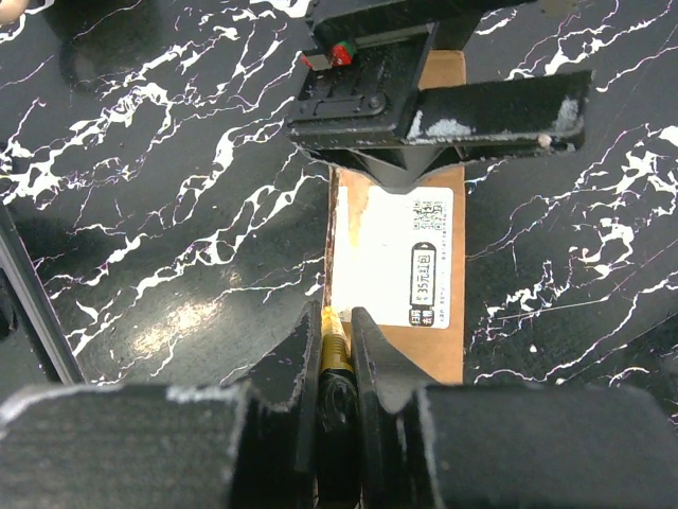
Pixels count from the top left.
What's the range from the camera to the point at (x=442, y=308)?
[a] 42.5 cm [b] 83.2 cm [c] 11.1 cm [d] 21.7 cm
[d] 21.7 cm
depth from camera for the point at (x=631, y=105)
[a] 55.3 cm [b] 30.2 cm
[b] 30.2 cm
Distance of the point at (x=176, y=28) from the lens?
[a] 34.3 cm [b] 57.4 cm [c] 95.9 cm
[a] 34.3 cm
